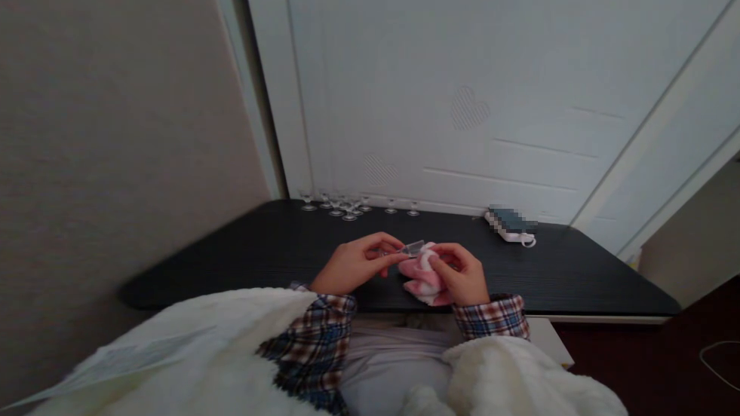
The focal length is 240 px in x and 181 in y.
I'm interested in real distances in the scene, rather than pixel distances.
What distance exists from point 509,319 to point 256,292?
0.793 feet

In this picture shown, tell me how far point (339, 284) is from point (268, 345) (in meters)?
0.089

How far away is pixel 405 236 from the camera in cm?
59.5

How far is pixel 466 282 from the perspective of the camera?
253mm

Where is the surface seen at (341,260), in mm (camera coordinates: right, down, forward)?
(-32, 80, 289)

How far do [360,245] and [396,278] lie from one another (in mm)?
108

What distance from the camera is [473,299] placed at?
0.244 metres

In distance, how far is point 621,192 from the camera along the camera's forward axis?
46.8 centimetres

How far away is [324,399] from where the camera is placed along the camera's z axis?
208 mm

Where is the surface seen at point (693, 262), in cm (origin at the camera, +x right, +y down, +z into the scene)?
(143.0, 29.9, 65.9)

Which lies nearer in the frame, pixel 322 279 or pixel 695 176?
pixel 322 279

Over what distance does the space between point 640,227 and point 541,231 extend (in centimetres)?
35.8

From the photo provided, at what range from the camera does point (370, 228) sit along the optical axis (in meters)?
0.652

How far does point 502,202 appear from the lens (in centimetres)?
56.9

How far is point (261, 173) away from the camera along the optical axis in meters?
0.615

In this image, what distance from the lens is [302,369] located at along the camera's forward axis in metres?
0.221

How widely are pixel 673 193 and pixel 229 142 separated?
1.053 m

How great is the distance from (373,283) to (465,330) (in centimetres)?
16.4

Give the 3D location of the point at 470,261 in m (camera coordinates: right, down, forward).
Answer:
(0.121, 0.087, 0.273)
